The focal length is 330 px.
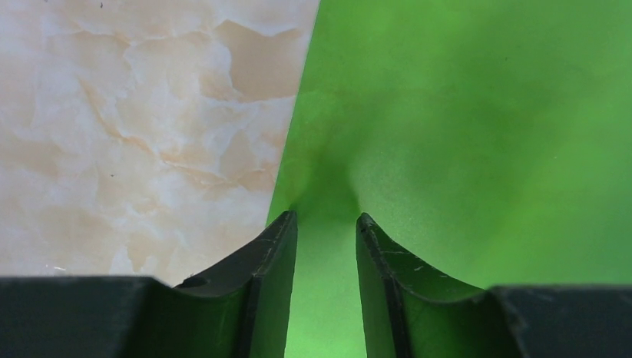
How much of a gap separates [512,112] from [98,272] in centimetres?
20.1

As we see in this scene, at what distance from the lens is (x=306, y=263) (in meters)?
0.161

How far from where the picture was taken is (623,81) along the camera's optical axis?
0.149 meters

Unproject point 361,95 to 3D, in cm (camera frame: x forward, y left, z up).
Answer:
(13.9, -1.9, 3.5)

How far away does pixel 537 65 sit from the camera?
0.143 m

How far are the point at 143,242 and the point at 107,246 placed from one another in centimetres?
1.6

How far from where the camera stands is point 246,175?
14.4 cm

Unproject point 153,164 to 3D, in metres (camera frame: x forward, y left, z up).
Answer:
(0.138, 0.067, 0.006)

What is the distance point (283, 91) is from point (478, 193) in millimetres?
104

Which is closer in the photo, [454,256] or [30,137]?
[30,137]

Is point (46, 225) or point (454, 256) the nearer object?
point (46, 225)

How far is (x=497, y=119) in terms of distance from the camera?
149 millimetres

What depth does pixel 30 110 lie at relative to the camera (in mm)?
127

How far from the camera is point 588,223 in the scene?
0.172m

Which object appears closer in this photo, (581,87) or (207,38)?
(207,38)

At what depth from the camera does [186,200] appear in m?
0.145

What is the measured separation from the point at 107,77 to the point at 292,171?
0.260 ft

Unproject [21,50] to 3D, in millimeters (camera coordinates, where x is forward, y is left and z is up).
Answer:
(120, 106, 46)

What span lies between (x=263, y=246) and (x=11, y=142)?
111 millimetres

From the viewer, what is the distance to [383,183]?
0.499 ft

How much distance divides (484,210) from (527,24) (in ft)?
0.279
